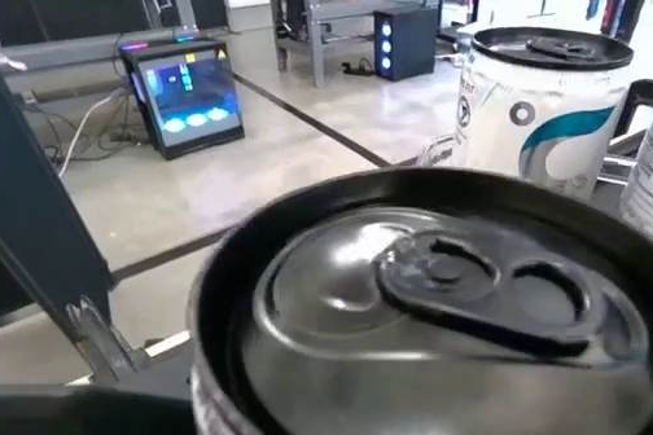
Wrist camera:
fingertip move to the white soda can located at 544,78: 4.0 centimetres right, 5.8 centimetres up, 4.4 centimetres forward
